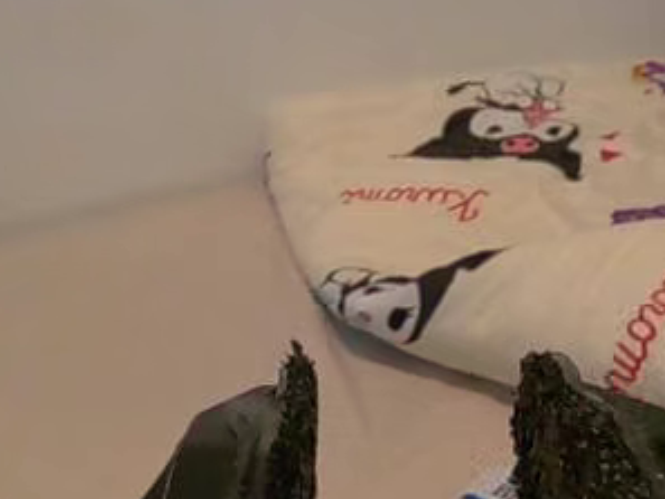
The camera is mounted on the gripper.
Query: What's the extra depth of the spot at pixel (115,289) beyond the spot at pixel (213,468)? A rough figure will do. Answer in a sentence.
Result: The depth gap between the spot at pixel (213,468) and the farther spot at pixel (115,289) is 814 mm.
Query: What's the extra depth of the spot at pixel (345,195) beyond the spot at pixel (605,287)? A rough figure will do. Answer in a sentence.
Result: The depth gap between the spot at pixel (605,287) and the farther spot at pixel (345,195) is 294 mm.
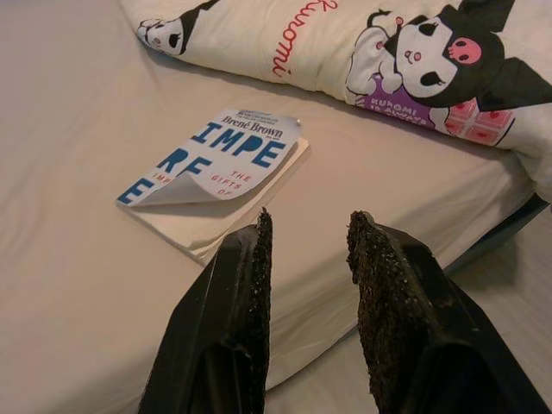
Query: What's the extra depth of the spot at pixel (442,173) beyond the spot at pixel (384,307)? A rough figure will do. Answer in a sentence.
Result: The depth gap between the spot at pixel (384,307) and the farther spot at pixel (442,173) is 337 mm.
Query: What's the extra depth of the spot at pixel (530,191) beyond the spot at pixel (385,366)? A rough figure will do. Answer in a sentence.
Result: The depth gap between the spot at pixel (385,366) and the farther spot at pixel (530,191) is 410 mm.
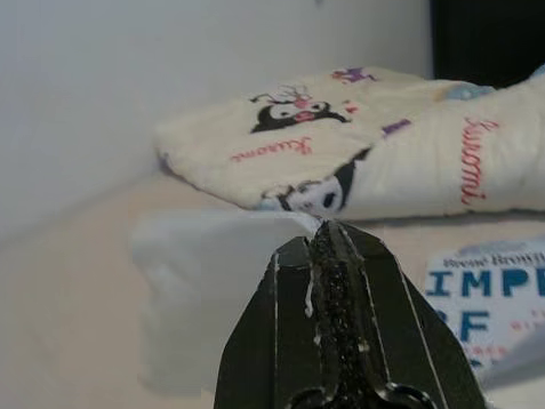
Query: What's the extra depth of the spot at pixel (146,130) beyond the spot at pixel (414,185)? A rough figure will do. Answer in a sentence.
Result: The depth gap between the spot at pixel (414,185) and the farther spot at pixel (146,130) is 332 mm.
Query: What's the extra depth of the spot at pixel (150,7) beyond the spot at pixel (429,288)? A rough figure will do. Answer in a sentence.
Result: The depth gap between the spot at pixel (429,288) and the farther spot at pixel (150,7) is 377 mm.
